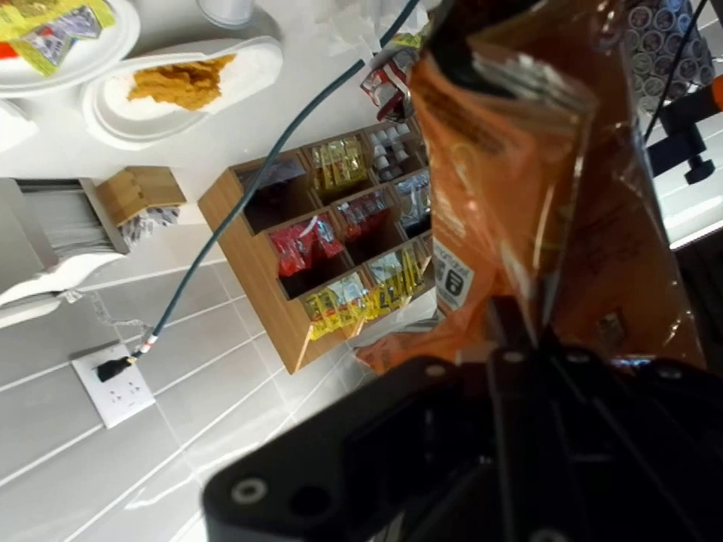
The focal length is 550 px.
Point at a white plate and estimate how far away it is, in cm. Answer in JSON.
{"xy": [136, 123], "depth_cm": 65.4}
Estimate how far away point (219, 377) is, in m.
1.15
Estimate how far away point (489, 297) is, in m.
0.16
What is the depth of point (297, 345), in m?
1.14
